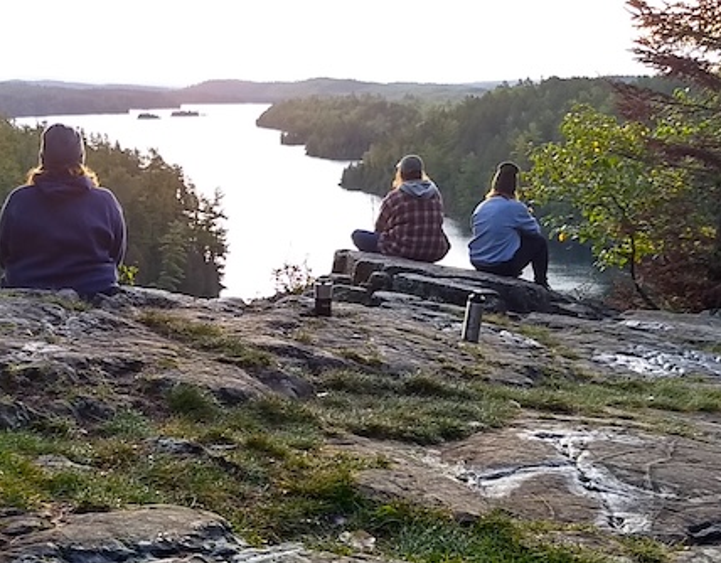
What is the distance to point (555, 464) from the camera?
15.6 feet

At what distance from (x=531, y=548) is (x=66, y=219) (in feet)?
16.9

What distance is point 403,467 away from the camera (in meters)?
4.54

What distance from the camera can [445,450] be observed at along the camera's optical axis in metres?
5.01

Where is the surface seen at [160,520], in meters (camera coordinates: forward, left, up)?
(3.47, 0.68, -0.81)

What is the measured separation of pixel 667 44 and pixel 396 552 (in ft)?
35.6

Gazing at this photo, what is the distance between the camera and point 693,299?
12656 mm

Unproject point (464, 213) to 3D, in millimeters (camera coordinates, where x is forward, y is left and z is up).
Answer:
(74218, -7592, 4992)

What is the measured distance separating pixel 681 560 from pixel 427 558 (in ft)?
3.26

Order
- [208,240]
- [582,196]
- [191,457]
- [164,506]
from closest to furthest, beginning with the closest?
1. [164,506]
2. [191,457]
3. [582,196]
4. [208,240]

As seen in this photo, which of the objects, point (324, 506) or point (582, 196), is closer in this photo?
point (324, 506)

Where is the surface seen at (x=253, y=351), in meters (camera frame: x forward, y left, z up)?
(6.31, 0.66, -0.43)

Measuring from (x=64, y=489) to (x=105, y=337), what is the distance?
2.66 meters

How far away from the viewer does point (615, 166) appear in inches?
654

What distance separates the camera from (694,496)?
4.44 metres

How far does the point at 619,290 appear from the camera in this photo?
1543cm

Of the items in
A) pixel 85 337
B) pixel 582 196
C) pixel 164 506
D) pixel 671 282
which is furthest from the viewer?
pixel 582 196

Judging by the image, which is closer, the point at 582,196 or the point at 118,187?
the point at 582,196

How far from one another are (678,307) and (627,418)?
24.9 ft

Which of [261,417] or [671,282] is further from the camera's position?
[671,282]

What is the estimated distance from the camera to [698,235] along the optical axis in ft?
42.1

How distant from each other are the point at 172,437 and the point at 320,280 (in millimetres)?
6796

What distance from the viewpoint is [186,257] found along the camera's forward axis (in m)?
55.7
